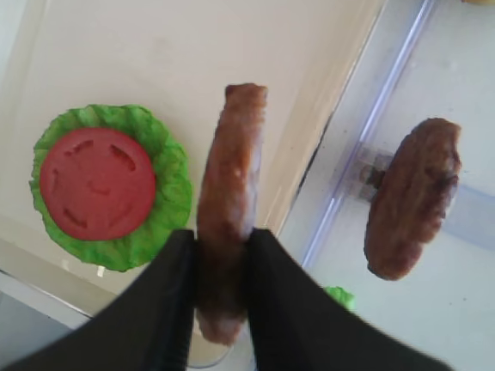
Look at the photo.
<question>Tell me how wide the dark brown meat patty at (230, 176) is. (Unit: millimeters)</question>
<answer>15</answer>
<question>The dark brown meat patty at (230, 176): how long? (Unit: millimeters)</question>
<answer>75</answer>
